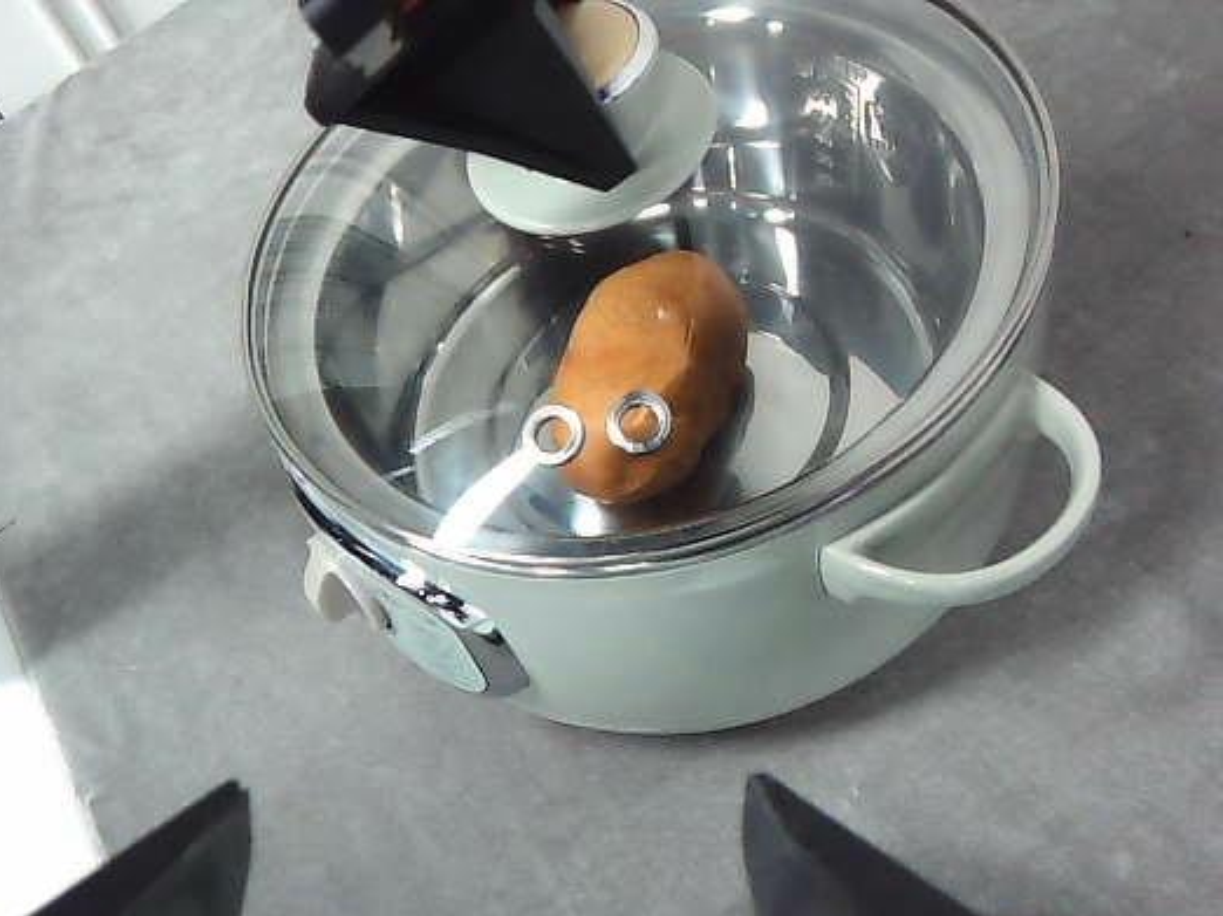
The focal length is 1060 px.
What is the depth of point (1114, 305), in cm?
41.3
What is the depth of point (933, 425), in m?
0.26
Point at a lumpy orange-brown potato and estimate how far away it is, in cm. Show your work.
Location: (664, 326)
Edge pixels: (602, 501), (697, 253)
Size in the image = sqrt((697 - 602)^2 + (501 - 253)^2) = 266 px
Real size ≈ 8.9 cm
Distance = focal length * real size / size in the image = 1060 * 8.9 / 266 = 35.5 cm
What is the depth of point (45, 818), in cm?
44.0
